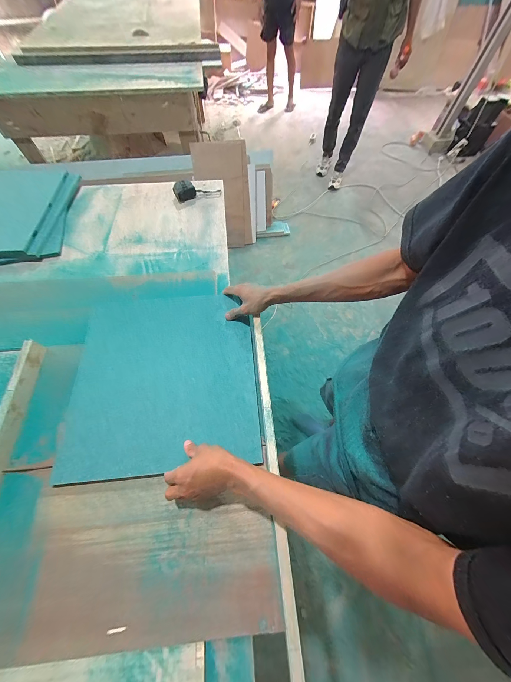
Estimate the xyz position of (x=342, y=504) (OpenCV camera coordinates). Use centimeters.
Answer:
(11.0, 20.7, 29.0)

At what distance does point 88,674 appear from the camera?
0.329 metres

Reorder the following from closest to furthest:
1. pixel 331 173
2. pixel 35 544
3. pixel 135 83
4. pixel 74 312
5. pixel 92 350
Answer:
pixel 35 544 < pixel 92 350 < pixel 74 312 < pixel 135 83 < pixel 331 173

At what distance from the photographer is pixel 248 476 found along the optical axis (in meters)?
0.337

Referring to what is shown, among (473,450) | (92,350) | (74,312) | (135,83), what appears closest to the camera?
(473,450)

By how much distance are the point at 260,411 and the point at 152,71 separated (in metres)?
1.957

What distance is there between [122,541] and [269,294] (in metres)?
0.534

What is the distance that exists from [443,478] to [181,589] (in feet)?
1.403

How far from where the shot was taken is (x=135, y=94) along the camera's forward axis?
1.282 m

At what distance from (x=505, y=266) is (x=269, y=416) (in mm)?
377

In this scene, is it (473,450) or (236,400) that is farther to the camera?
(236,400)

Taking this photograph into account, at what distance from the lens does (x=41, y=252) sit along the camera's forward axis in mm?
675

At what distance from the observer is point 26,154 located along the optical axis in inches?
60.10

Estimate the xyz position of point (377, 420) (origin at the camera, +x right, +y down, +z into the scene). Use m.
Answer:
(0.198, 0.129, 0.372)

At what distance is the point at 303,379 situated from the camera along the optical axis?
1.323m

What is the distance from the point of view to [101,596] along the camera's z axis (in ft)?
1.193

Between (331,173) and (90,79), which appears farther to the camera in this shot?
(331,173)

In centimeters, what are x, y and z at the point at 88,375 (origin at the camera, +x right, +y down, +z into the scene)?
(-37.8, 7.8, 51.6)

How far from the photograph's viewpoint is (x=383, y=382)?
1.220 ft

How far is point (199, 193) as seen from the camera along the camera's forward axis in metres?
0.815

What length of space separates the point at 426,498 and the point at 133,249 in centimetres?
86.7

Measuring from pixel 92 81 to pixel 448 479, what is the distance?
227.3 centimetres

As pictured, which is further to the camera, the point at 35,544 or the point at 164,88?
the point at 164,88
